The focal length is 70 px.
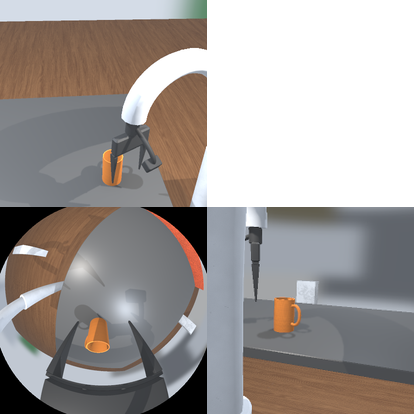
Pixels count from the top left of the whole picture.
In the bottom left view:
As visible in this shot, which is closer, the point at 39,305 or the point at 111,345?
the point at 111,345

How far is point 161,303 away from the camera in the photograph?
235 mm

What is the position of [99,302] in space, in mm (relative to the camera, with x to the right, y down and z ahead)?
(-12, -27, 227)

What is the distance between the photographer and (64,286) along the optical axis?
0.636ft

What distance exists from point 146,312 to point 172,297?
0.194m

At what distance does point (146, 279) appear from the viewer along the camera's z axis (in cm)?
19.0

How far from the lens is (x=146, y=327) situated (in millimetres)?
296

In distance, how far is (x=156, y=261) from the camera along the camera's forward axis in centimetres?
15.2

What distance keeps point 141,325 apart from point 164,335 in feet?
1.092

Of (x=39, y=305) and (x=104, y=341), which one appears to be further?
(x=39, y=305)

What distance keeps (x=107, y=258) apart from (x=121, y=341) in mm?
376

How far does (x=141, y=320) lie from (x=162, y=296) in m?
0.147

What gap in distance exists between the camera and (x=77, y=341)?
323 millimetres

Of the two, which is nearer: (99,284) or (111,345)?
(99,284)

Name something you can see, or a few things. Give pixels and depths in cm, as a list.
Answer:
- mug [97, 335]: 17.6 cm

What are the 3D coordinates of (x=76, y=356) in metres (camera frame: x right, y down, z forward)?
(-0.214, 0.362, 0.423)

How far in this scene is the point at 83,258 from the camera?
157mm

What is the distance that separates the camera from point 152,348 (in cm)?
44.6
